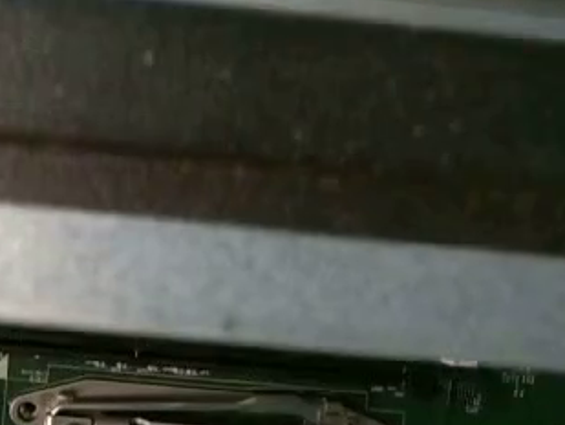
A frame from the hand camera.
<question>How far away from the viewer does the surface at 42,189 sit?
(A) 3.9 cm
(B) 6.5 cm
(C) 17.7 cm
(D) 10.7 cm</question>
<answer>(A)</answer>
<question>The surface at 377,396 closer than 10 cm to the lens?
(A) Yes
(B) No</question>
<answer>(B)</answer>
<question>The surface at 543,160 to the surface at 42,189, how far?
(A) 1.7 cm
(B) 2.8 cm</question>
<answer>(B)</answer>
